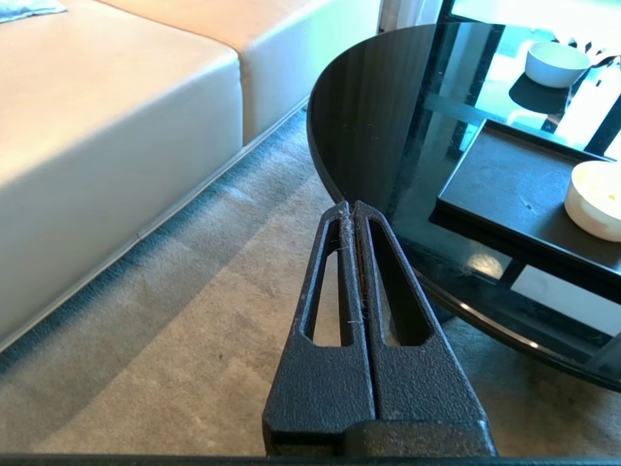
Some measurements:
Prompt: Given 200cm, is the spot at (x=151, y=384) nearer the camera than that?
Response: Yes.

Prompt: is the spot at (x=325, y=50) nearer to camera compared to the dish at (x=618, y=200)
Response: No.

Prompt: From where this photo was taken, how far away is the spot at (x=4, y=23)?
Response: 89.0cm.

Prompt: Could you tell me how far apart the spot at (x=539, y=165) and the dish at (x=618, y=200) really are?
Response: 11.2cm.

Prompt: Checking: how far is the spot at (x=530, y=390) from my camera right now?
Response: 83.8cm.

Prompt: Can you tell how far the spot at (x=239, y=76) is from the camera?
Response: 98.9cm.

